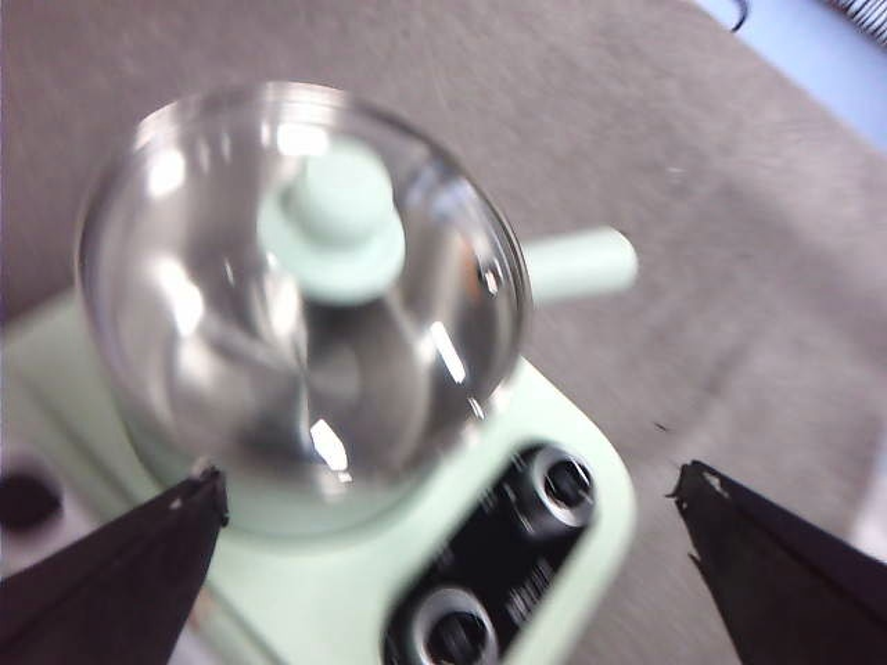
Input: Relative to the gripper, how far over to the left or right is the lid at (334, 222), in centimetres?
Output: It's 3.7 centimetres to the left.
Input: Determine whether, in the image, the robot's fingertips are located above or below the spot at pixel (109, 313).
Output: The robot's fingertips appear below the spot at pixel (109, 313) in the image.
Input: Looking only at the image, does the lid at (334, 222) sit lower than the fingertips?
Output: No.
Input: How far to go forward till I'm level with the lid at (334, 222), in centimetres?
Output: Approximately 8.7 centimetres.
